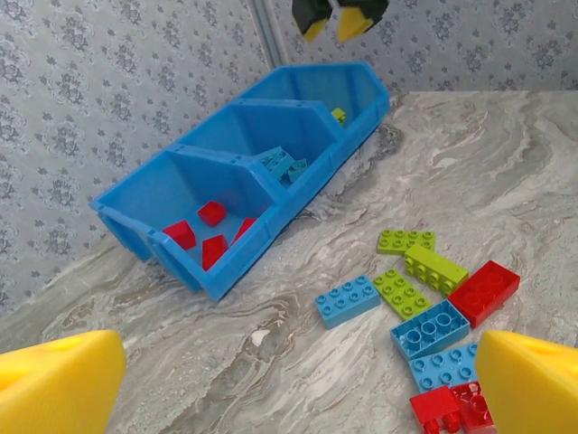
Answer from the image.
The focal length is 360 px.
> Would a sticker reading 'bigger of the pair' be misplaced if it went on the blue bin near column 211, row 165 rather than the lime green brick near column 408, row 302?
no
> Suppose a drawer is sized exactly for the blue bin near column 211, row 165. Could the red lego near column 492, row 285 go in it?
yes
